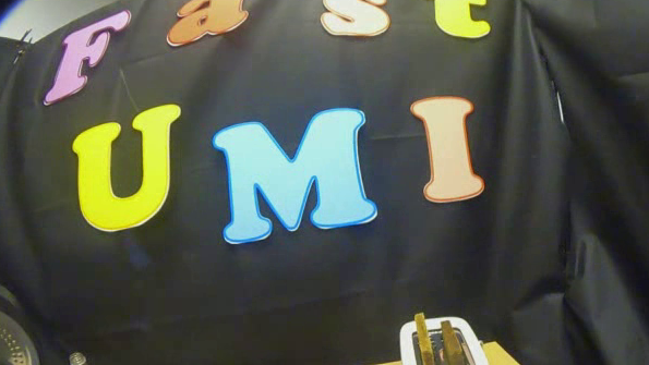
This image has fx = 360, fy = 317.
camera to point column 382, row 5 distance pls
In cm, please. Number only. 88.0
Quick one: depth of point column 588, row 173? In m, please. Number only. 0.752
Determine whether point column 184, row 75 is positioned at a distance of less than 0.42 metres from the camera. no
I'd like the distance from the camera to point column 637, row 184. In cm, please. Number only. 57.6
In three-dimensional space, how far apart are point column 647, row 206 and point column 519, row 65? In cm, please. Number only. 59.4
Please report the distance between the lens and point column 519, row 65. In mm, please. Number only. 891
